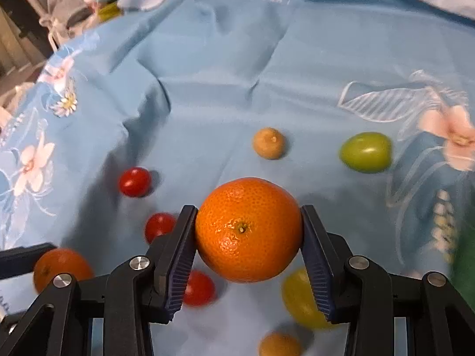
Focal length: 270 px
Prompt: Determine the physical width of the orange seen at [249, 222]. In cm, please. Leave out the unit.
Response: 4.2

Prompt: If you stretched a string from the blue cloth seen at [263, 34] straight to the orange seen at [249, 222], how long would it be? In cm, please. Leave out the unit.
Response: 28.6

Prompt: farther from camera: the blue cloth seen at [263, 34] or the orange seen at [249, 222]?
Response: blue cloth

